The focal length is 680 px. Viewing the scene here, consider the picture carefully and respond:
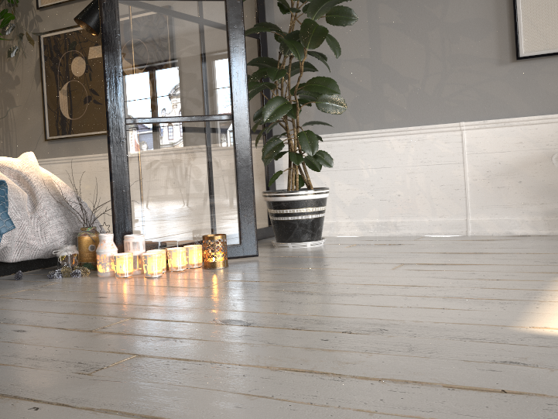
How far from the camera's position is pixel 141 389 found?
1.33 metres

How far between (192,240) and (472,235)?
1.50 meters

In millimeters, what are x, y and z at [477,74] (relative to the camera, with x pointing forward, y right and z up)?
(3549, 1043, 706)

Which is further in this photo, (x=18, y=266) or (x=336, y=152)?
(x=336, y=152)

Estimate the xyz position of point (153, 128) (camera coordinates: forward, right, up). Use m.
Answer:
(3.05, -0.56, 0.36)

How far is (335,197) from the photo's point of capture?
13.2ft

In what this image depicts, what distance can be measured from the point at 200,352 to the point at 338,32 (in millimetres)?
2751

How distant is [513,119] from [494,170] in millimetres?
280

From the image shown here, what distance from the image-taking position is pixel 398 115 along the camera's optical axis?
3.78 m

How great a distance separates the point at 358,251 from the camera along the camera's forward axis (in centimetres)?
322

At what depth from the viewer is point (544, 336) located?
153 cm

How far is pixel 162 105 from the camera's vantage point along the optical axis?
10.0ft

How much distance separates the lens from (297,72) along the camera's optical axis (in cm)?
380

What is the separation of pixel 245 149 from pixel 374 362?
6.12ft

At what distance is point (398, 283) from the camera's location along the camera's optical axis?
7.58 ft

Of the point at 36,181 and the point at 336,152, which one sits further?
the point at 336,152

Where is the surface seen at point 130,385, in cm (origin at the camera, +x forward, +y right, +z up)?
(136, -29, -34)

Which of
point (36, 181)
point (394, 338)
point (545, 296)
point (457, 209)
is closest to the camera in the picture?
point (394, 338)

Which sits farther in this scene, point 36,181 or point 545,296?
point 36,181

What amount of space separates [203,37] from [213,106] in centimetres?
32

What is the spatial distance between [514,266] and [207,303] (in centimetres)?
115

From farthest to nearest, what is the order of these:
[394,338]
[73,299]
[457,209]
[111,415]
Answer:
[457,209] → [73,299] → [394,338] → [111,415]

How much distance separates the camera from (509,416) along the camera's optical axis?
1.08 meters
